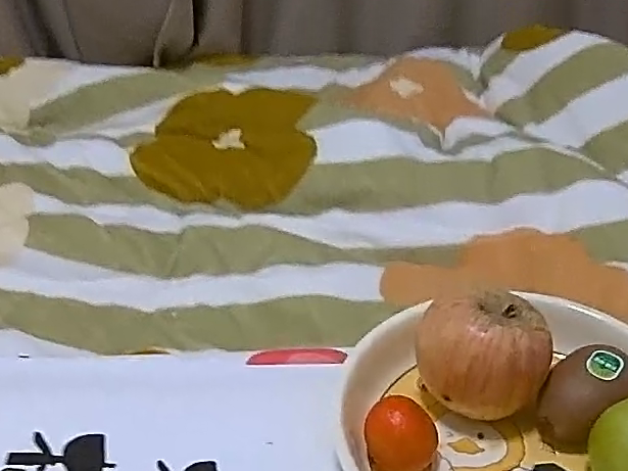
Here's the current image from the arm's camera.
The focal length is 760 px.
If the kiwi at (588, 395) is dragged toward the red apple at (483, 355), which side of the kiwi at (588, 395) leads, left or right?
a) left b) right
a
With sorted(objs, key=lambda o: o.x), would the kiwi at (588, 395) appear after or before a detection at the image's centre column?
a) after b) before
a
Is the small orange at (400, 434) less likely than the red apple at (483, 355) to fit entirely within the robot hand?
a) no b) yes
a
